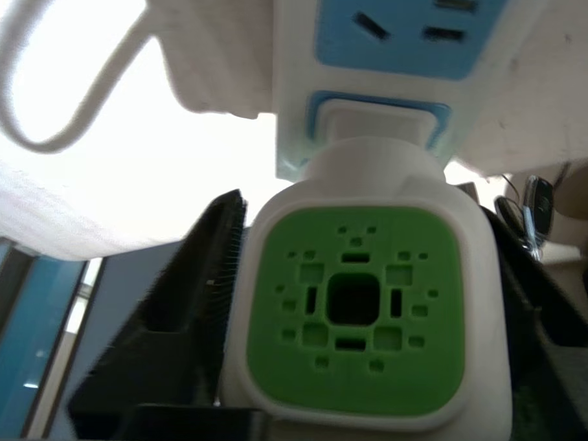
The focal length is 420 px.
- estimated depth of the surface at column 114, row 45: 139 mm
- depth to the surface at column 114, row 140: 186 mm
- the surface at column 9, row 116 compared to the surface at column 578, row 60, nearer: the surface at column 578, row 60
